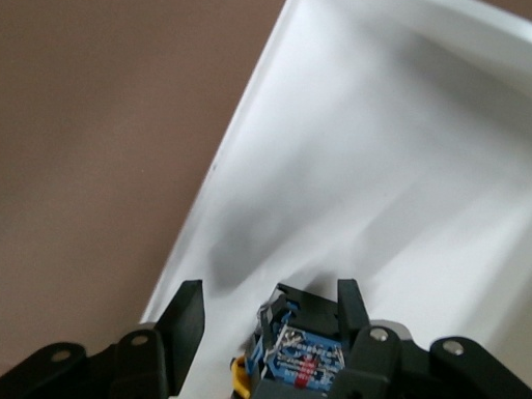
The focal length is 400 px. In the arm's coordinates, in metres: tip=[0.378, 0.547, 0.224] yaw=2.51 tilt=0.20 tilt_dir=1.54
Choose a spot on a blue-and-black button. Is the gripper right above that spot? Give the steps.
Blue-and-black button: pixel (298, 348)
Where the gripper would land: (268, 281)
Gap right in the image ~ 0.010 m
Gap up in the image ~ -0.012 m
Image right, in the arm's axes = (cos(yaw), sin(yaw)) = (cos(2.51), sin(2.51)) = (-0.807, 0.590)
Image up, in the arm's axes = (-sin(yaw), cos(yaw)) = (-0.590, -0.807)
Move = gap right * image right + gap up * image up = 0.010 * (-0.807, 0.590) + (-0.012) * (-0.590, -0.807) = (-0.001, 0.016) m
Goal = tip + move = (0.378, 0.547) + (-0.001, 0.016) = (0.377, 0.563) m
Distance to move = sqrt((-0.001)**2 + 0.016**2) = 0.016 m
Lined up (within 0.02 m)? 0.016 < 0.02, so yes
